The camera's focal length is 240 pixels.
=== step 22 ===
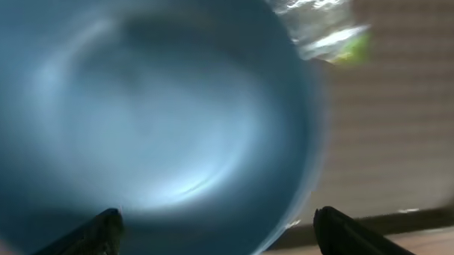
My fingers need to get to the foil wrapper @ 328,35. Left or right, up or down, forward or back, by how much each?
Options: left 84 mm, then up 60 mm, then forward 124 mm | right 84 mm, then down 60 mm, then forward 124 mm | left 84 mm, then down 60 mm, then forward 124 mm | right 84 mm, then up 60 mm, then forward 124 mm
right 84 mm, then up 60 mm, then forward 124 mm

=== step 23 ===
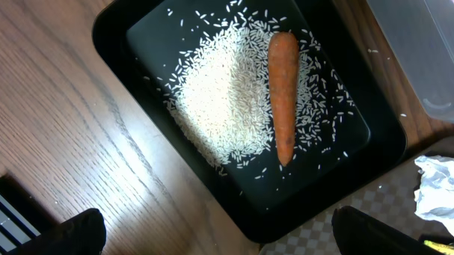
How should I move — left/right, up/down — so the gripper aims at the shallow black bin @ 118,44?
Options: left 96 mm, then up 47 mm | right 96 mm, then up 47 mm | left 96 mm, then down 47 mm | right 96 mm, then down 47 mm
left 96 mm, then up 47 mm

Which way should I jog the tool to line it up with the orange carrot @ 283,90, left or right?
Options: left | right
right

